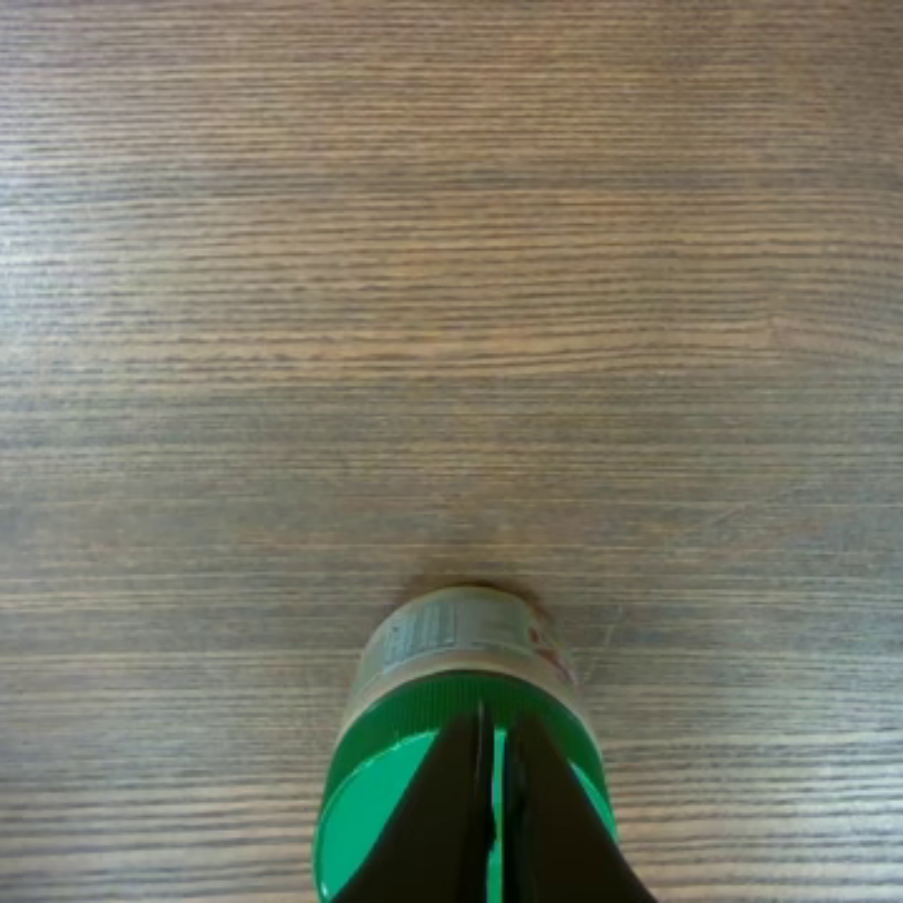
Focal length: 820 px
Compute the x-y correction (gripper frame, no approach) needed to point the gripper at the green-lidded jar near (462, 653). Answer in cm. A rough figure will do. Move 1 centimetre left and 6 centimetres down.
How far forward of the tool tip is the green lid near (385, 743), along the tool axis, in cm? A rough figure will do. Close to 6 centimetres.
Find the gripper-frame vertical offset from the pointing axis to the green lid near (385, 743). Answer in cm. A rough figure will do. The gripper should go 6 centimetres down.
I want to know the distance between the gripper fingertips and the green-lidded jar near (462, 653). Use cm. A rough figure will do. About 10 centimetres from the green-lidded jar near (462, 653).
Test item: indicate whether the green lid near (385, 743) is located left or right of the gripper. Pretty sure it's left.
